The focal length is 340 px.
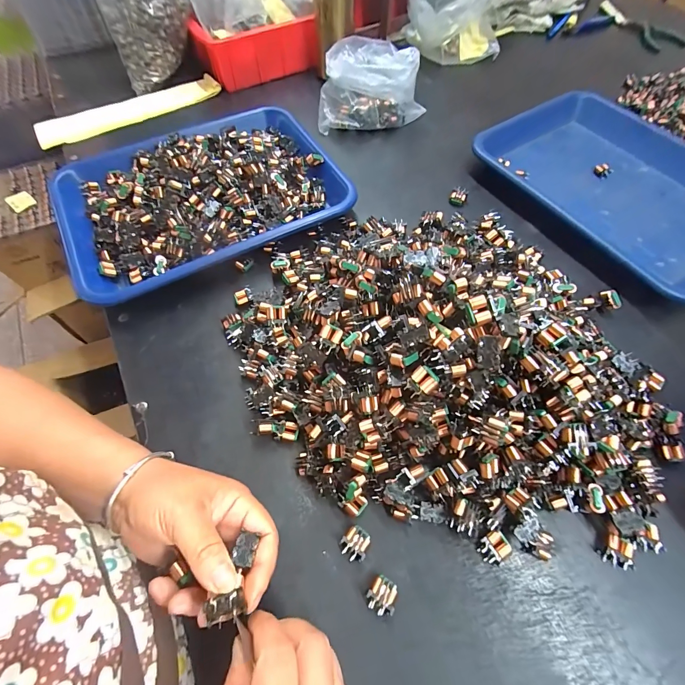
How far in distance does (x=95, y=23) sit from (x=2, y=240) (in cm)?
45.7

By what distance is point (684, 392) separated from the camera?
0.343 meters

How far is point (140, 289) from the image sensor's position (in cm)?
35.8

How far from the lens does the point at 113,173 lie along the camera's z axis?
0.441m

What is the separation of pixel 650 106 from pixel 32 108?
3.884 ft

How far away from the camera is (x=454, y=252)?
0.307 m

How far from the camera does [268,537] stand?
225 mm

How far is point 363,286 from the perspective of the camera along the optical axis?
0.295m

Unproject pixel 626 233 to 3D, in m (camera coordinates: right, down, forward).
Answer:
(0.362, -0.139, 0.429)

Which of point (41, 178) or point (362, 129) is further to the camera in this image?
point (41, 178)

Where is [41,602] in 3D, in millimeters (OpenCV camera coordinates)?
(-144, 124, 161)

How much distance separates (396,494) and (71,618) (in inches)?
8.09

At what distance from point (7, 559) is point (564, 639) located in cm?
35.7

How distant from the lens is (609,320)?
37.2 centimetres

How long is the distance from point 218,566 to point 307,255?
31.0 centimetres

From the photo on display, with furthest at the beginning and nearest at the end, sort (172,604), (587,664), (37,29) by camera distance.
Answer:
(37,29) > (587,664) > (172,604)

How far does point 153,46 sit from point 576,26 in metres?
0.798

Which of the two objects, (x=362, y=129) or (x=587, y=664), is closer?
(x=587, y=664)

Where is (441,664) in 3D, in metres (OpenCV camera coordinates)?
(0.071, 0.231, 0.241)

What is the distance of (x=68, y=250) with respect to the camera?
1.292 feet

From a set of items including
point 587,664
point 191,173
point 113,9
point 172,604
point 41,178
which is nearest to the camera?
point 172,604

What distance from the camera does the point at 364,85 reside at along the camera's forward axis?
0.482 m

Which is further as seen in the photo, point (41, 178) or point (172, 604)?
point (41, 178)
